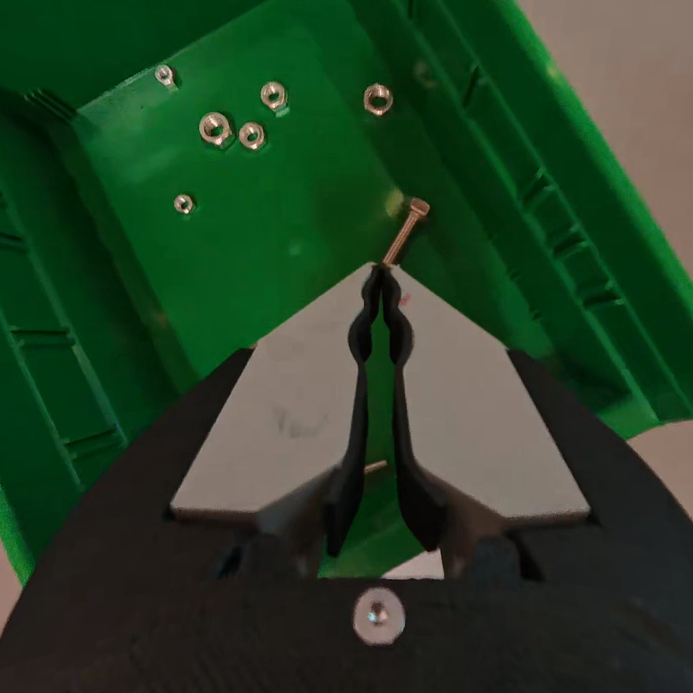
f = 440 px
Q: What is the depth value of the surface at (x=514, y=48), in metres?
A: 0.127 metres
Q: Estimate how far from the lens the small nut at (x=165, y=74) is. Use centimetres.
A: 24.1 centimetres
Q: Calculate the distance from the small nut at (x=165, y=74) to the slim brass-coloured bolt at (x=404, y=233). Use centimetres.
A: 16.1 centimetres
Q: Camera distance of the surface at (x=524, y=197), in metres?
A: 0.166 metres
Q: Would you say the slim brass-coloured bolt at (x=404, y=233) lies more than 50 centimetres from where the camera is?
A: no
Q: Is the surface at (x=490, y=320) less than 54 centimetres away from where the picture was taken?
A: yes
